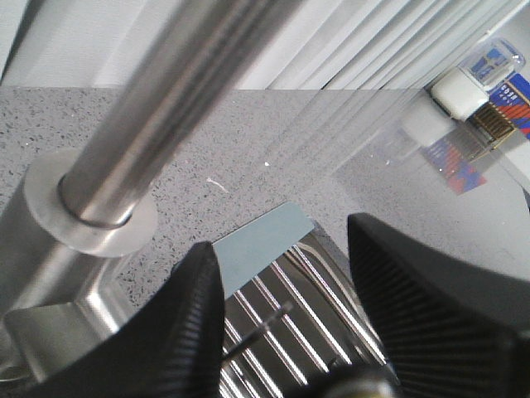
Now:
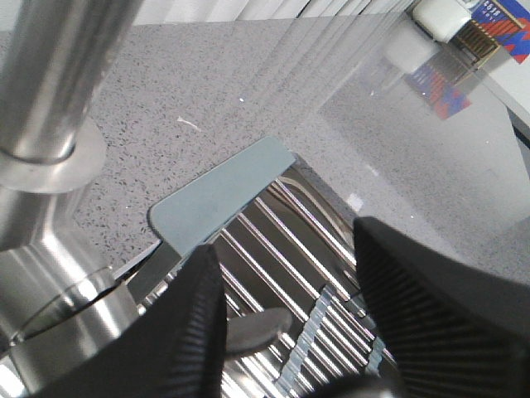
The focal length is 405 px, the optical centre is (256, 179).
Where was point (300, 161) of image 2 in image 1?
[318, 228]
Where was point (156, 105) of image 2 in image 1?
[189, 165]
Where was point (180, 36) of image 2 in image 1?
hidden
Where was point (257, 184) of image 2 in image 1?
[276, 249]
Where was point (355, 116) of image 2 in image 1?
[373, 187]
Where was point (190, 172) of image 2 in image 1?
[215, 232]
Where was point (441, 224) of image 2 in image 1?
hidden
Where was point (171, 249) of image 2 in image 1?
hidden
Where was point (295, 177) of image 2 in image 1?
[312, 245]
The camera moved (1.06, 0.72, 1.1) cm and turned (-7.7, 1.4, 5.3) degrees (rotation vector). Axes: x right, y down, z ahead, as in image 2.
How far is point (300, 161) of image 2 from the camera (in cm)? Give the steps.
Match in image 1: (318, 228)
Lens distortion: small
Without the rotation = (318, 228) rotated by (7.7, -1.4, -5.3) degrees = (309, 168)
Shift in x = 309 - 300 = 9 px, too small to triangulate
Depth ≈ 40.3 cm
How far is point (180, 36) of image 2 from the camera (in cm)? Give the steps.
Match in image 1: hidden, so can't triangulate
Depth ≈ 40.0 cm
